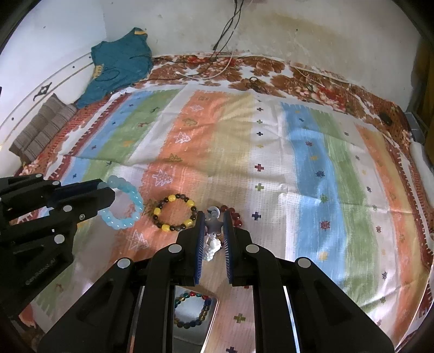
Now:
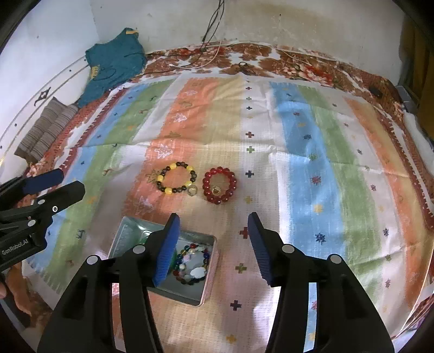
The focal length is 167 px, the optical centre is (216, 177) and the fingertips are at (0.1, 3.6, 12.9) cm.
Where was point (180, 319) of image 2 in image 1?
out of view
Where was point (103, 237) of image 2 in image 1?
[93, 270]
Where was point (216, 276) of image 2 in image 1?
[213, 324]
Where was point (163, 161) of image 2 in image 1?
[161, 191]
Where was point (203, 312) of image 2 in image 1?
out of view
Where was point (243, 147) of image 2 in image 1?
[251, 183]
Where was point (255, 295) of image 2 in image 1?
[251, 345]
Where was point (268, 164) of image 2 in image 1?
[277, 206]
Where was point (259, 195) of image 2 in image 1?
[265, 242]
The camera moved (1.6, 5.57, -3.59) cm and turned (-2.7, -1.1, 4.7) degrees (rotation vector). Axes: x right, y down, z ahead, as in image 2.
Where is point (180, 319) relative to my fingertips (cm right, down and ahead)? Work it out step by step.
Same point in image 1: out of view, so can't triangulate
Estimated depth ≈ 17.4 cm
Right of the camera ≈ -5.3 cm
Down from the camera ≈ 20.6 cm
Offset = (right, down, depth) − fingertips = (-5.3, 20.6, 17.4) − (0.1, 3.6, 12.9) = (-5.4, 17.0, 4.5) cm
Is that point where the fingertips would close? no
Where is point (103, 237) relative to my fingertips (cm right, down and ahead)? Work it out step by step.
Same point in image 1: (93, 270)
Lens distortion: too large to triangulate
Estimated depth ≈ 24.8 cm
Right of the camera ≈ -21.4 cm
Down from the camera ≈ 11.3 cm
Offset = (right, down, depth) − fingertips = (-21.4, 11.3, 24.8) − (0.1, 3.6, 12.9) = (-21.5, 7.7, 11.9) cm
Is that point where the fingertips would close? no
